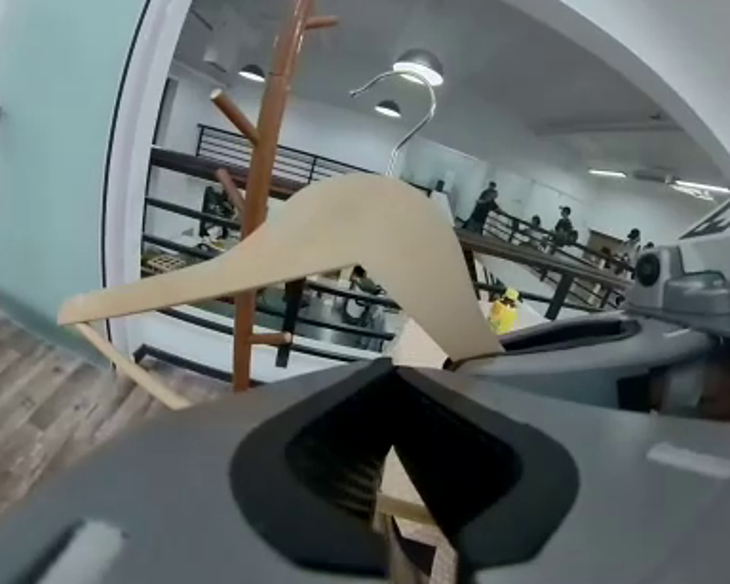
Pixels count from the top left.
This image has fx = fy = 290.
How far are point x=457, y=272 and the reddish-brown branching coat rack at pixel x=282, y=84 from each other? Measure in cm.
~36.5 centimetres.
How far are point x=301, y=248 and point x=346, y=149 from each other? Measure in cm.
~715.8 centimetres.
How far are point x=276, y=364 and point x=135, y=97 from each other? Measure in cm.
~134.5 centimetres.
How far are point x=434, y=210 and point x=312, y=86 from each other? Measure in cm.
~703.1 centimetres.
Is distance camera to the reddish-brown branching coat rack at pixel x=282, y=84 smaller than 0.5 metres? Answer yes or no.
Yes.
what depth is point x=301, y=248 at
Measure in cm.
~13.4 centimetres.
